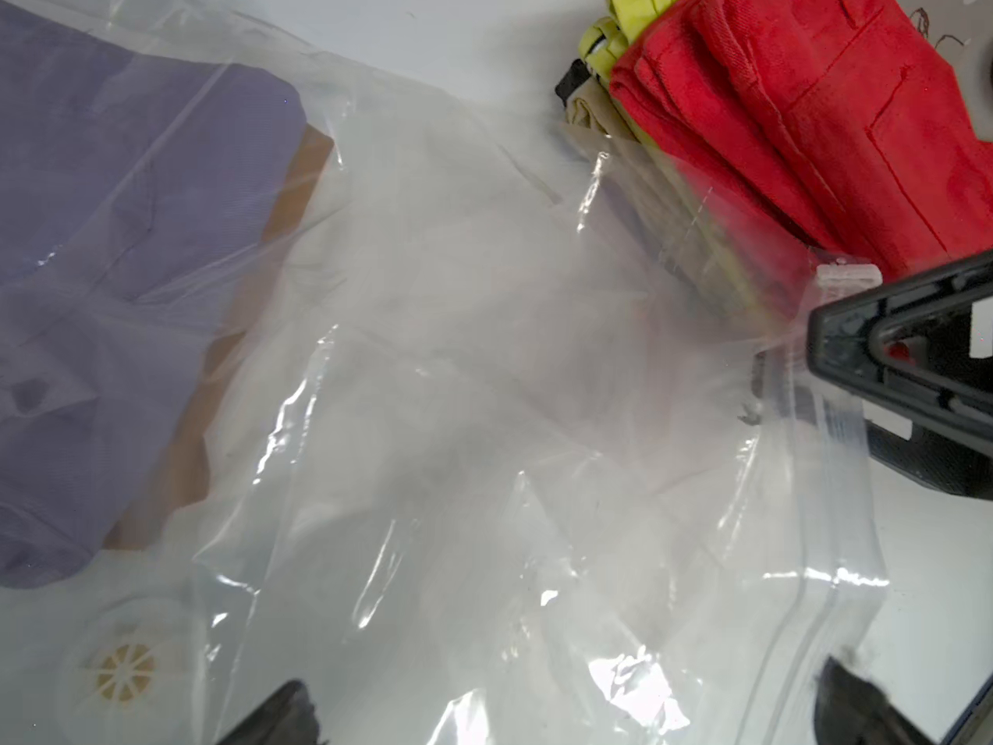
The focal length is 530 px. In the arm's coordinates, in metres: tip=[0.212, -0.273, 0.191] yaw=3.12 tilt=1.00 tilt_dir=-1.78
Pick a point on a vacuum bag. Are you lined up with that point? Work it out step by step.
Vacuum bag: pixel (471, 431)
Where the gripper would land if lowered vertically: (464, 709)
Gap right in the image ≈ -0.009 m
Gap up in the image ≈ 0.133 m
Image right, in the arm's axes = (cos(yaw), sin(yaw)) = (cos(3.12), sin(3.12)) = (-1.000, 0.022)
Image up, in the arm's axes = (-sin(yaw), cos(yaw)) = (-0.022, -1.000)
Move = gap right · image right + gap up · image up = -0.009 · (-1.000, 0.022) + 0.133 · (-0.022, -1.000) = (0.006, -0.133) m
Target = tip + move = (0.212, -0.273) + (0.006, -0.133) = (0.218, -0.406) m
Distance to move = √(0.006² + (-0.133)²) = 0.133 m
Lined up (within 0.02 m)? 0.133 ≥ 0.02, so no
